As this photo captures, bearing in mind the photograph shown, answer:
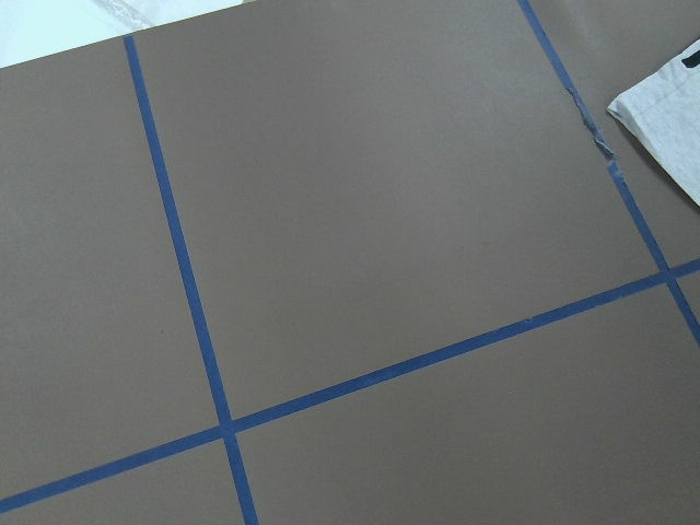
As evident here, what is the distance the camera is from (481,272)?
0.45m

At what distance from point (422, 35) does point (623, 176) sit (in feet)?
0.79

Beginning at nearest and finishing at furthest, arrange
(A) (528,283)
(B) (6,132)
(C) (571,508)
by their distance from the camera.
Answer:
(C) (571,508)
(A) (528,283)
(B) (6,132)

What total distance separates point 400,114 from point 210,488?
371mm

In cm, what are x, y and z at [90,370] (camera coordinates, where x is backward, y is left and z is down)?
(-42.2, 21.6, 8.7)

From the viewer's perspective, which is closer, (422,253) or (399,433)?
(399,433)

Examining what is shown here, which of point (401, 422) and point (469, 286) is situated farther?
point (469, 286)

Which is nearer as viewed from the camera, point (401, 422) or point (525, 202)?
point (401, 422)

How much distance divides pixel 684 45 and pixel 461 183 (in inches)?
11.36

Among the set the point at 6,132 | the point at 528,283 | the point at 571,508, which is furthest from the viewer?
the point at 6,132

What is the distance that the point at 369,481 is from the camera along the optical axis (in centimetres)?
40.2

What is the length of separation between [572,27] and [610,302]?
0.29m

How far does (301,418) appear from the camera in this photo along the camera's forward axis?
1.358 ft

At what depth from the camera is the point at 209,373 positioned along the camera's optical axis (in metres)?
0.42

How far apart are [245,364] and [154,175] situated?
0.20m

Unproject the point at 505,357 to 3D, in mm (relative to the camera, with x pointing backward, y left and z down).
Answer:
(-430, -131, 77)

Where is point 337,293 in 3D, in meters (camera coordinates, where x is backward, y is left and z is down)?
(-0.443, 0.011, 0.025)

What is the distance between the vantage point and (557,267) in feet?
1.49

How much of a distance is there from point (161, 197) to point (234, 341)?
0.15 meters

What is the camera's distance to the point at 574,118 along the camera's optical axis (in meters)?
0.49

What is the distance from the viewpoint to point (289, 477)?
402 millimetres

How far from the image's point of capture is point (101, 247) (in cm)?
45.1

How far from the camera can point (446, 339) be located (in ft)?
1.42
